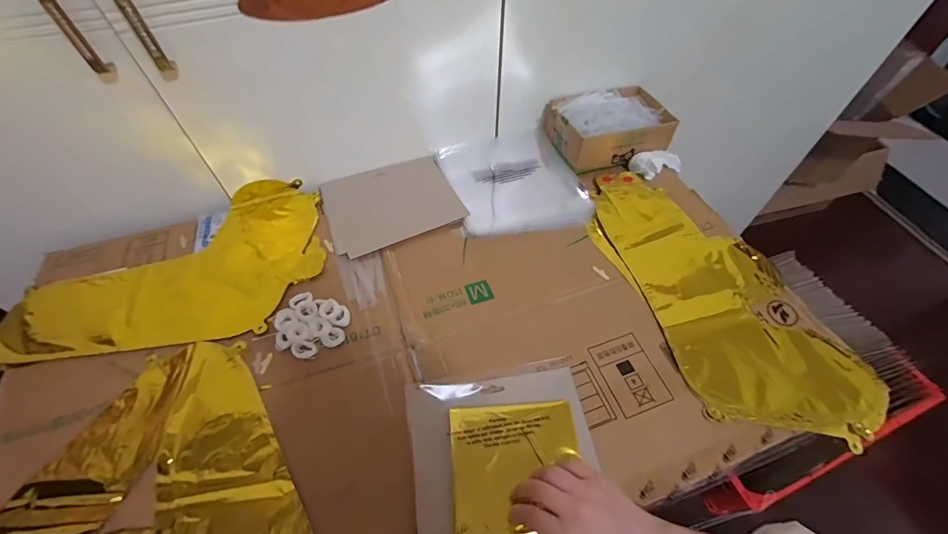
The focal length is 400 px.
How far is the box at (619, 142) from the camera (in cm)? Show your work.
Edges: (549, 139), (673, 115)
Real span ≈ 21.8 cm
Span in pixels = √((673 - 549)² + (139 - 115)²) = 126 px
Distance = focal length × real span / span in pixels = 400 × 21.8 / 126 = 69.2 cm
